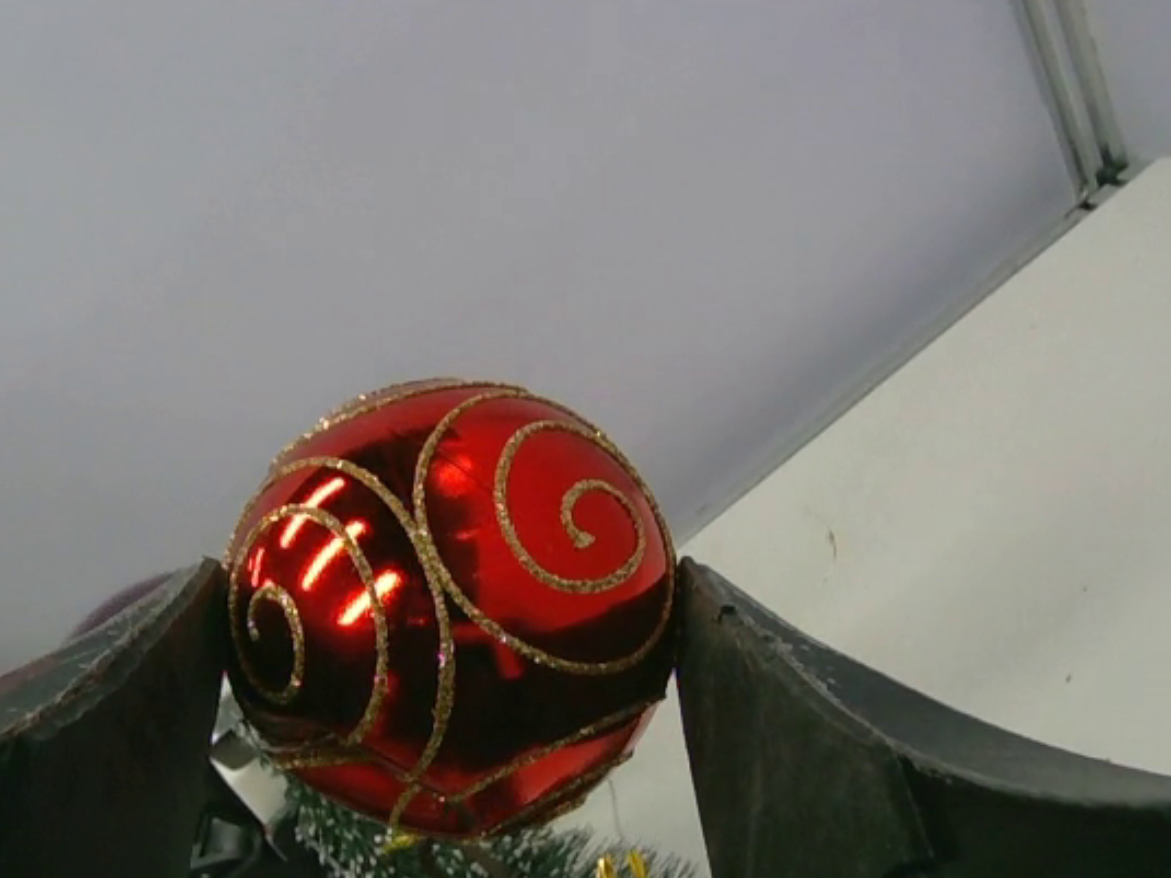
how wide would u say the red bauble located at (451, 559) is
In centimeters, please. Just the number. 6.6
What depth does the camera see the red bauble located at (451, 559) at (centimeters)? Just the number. 11.5
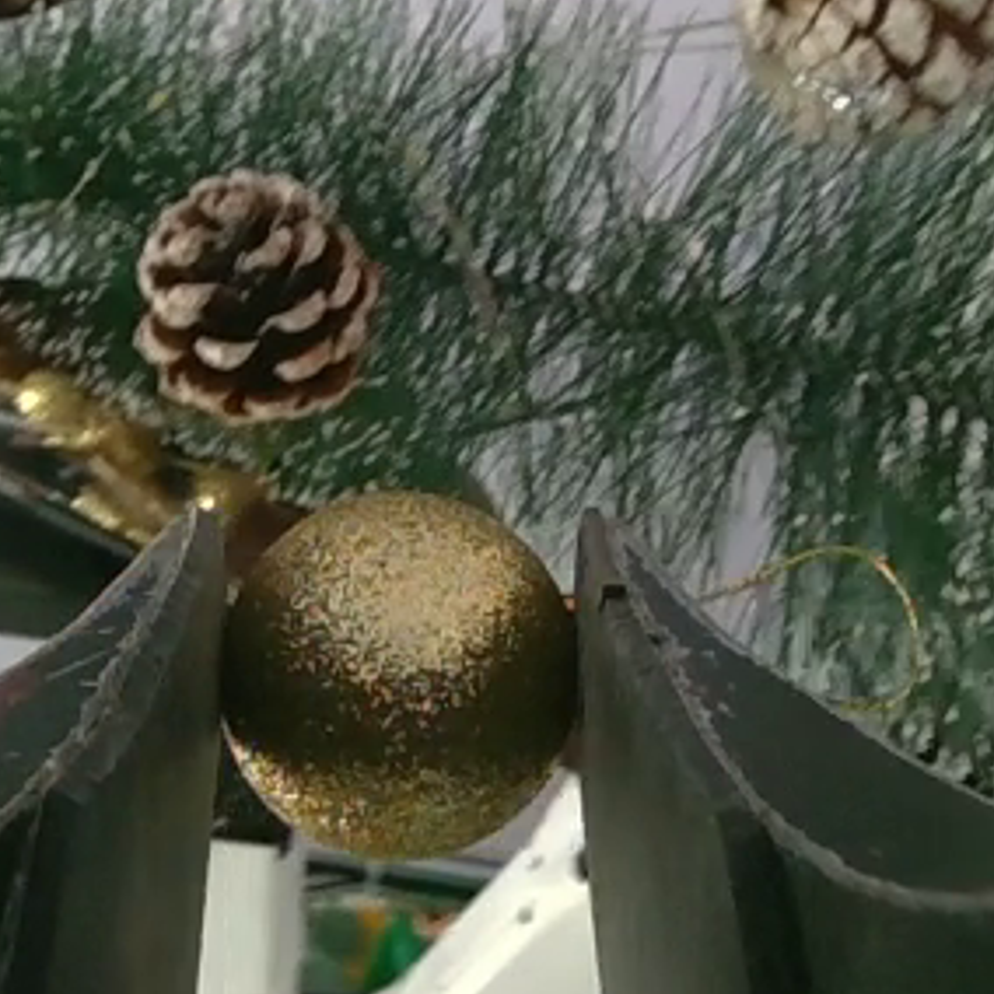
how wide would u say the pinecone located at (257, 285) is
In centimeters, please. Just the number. 3.5
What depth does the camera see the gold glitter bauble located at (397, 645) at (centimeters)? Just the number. 12.4
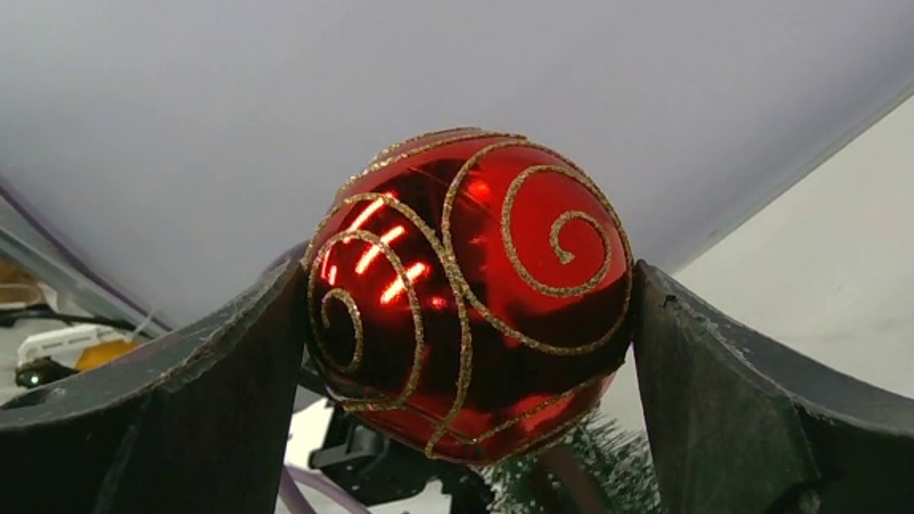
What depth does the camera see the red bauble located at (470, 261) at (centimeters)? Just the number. 11.4
